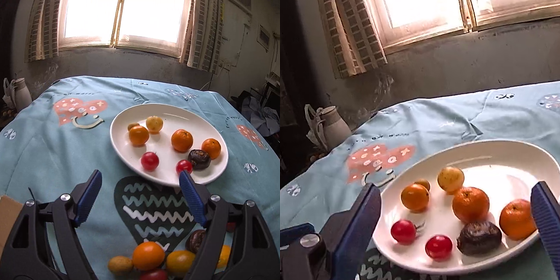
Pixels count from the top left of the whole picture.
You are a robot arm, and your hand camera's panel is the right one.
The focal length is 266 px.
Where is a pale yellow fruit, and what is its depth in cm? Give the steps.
Position in the image: (451, 178)
Edge pixels: (441, 188), (460, 168)
Apparent size = √((460 − 441)² + (188 − 168)²) = 28 px
Physical size ≈ 3.9 cm
Depth = focal length × physical size / apparent size = 266 × 3.9 / 28 = 37.0 cm
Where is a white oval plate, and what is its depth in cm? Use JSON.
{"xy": [543, 160], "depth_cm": 34.9}
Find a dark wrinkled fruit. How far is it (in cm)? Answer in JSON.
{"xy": [480, 237], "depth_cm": 25.3}
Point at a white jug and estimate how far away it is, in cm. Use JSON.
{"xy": [331, 124], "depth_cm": 107.5}
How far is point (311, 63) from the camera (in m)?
1.54
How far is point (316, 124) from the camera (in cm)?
117.2
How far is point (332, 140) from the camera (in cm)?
107.7
